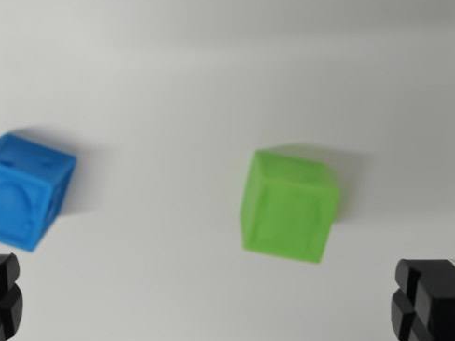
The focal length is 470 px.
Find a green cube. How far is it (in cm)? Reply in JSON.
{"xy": [291, 192], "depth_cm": 30.9}
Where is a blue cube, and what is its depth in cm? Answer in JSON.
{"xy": [16, 184], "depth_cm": 30.7}
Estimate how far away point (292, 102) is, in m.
0.341
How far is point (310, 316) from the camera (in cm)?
39.8
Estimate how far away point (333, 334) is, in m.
0.404
